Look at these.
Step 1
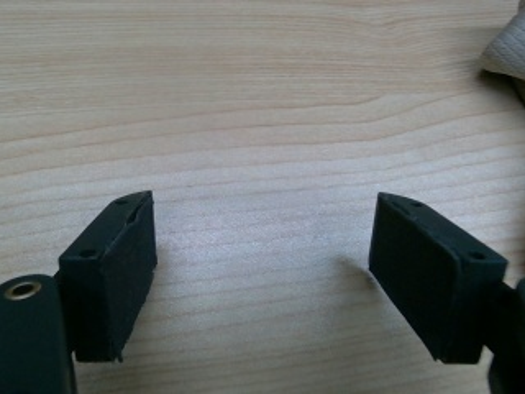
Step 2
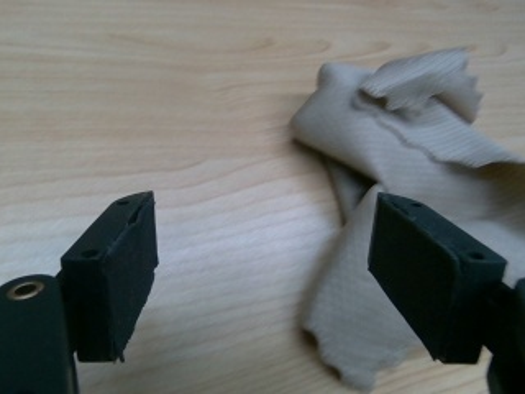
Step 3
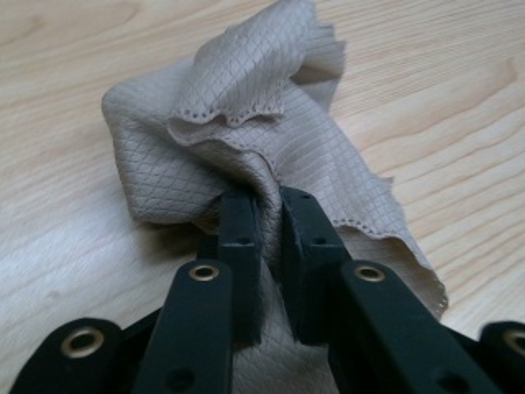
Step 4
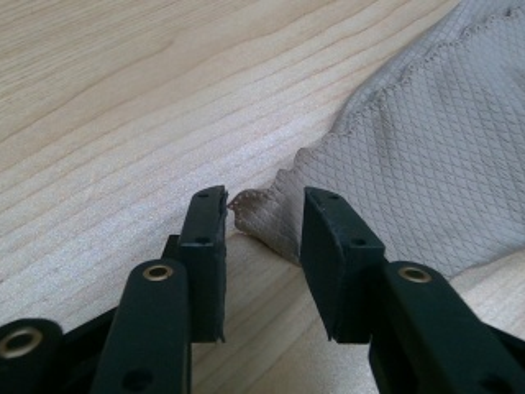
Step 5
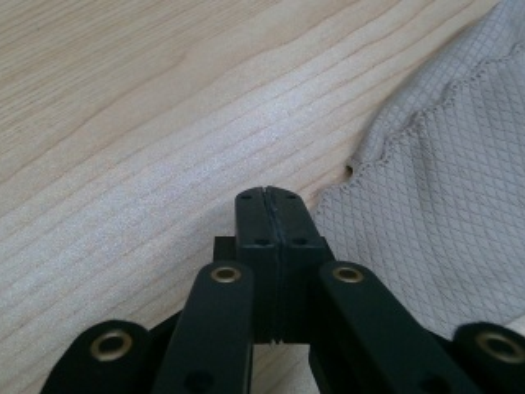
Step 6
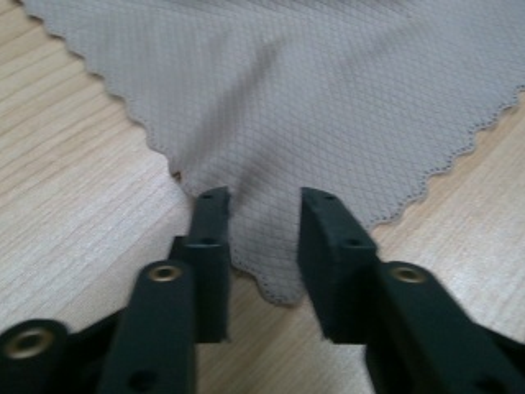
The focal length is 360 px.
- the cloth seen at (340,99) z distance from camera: 134 mm
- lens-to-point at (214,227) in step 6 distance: 79 mm
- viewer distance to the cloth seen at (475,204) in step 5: 122 mm
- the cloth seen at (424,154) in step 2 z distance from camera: 163 mm
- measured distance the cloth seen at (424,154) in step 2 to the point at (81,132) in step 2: 152 mm
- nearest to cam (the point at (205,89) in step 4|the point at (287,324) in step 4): the point at (287,324) in step 4
